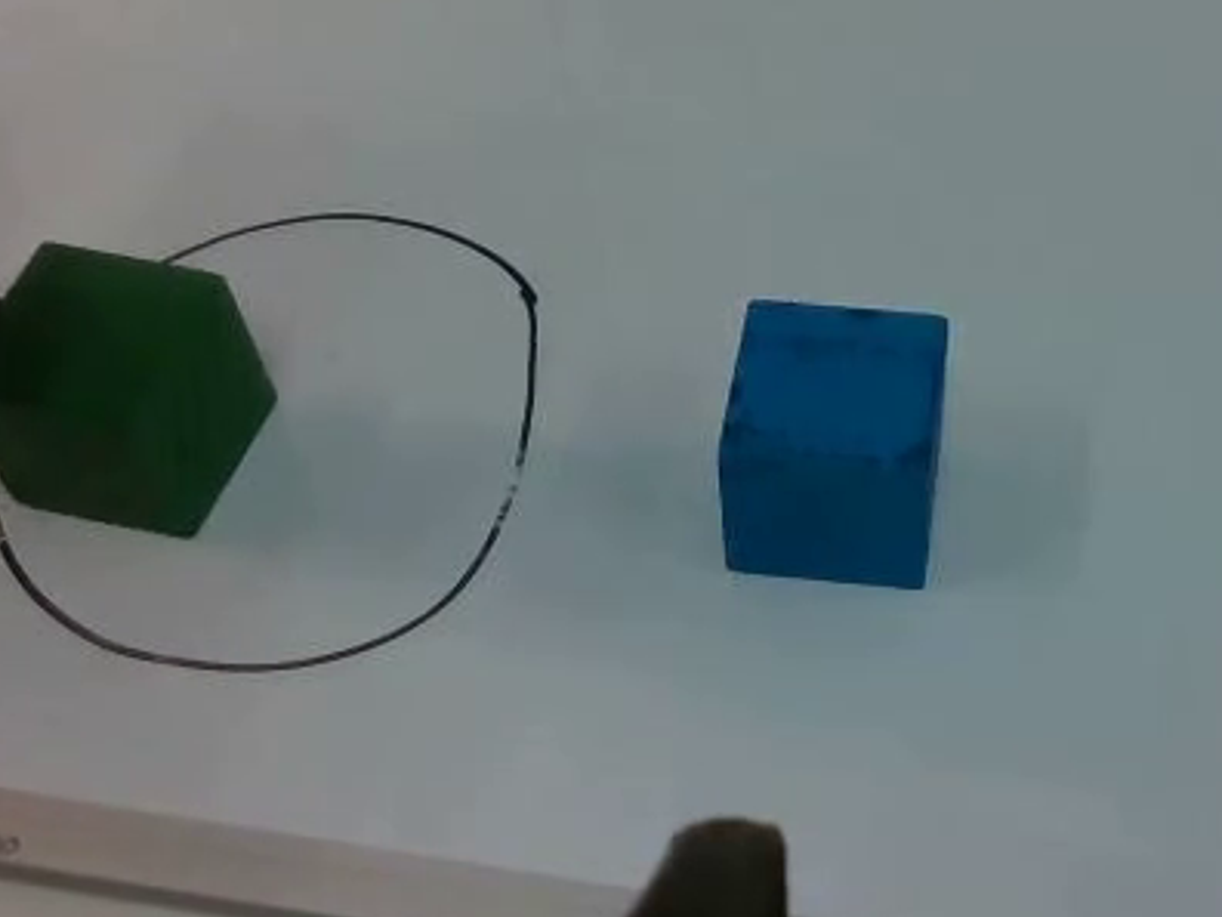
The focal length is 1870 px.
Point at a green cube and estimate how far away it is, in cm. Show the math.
Position in the image: (118, 393)
Edge pixels: (44, 510), (190, 270)
Apparent size = √((190 − 44)² + (510 − 270)²) = 281 px
Actual size ≈ 7.3 cm
Depth = focal length × actual size / apparent size = 1870 × 7.3 / 281 = 48.6 cm
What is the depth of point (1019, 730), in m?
0.44
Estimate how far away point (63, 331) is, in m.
0.46
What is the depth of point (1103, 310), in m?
0.53
